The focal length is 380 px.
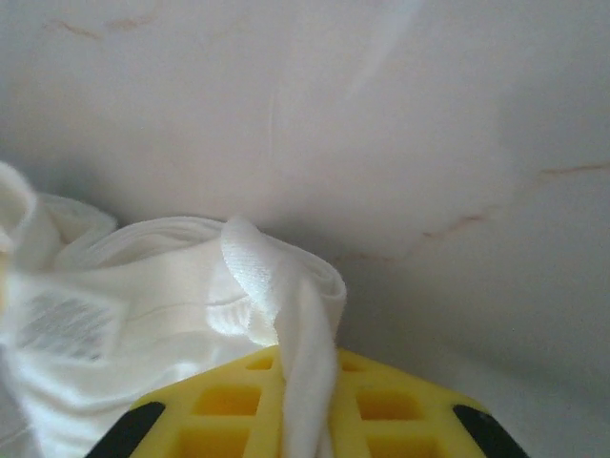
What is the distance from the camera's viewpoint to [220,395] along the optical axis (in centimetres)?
7.2

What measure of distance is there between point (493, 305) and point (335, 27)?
76 millimetres

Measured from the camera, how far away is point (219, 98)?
0.377 feet

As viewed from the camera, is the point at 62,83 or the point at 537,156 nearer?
the point at 537,156

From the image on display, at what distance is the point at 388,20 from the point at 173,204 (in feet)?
0.305

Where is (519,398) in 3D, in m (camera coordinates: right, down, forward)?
(0.051, 0.040, 0.087)

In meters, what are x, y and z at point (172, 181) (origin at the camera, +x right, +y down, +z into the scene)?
(-0.047, -0.017, 0.134)

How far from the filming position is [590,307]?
7.6 centimetres

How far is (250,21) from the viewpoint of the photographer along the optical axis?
0.104 meters

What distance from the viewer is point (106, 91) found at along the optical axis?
0.144 meters

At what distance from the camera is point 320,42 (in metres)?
0.094

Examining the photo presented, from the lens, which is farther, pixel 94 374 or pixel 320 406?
pixel 94 374

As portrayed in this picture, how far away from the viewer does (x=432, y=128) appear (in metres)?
0.085

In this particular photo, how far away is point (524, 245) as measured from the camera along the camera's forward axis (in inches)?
3.14

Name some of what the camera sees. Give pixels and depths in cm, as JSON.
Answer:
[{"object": "shirt", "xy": [287, 287], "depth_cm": 9.9}]

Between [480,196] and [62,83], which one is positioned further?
[62,83]

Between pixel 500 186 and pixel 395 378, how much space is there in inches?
1.81

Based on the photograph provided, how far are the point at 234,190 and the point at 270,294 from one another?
3.7 centimetres
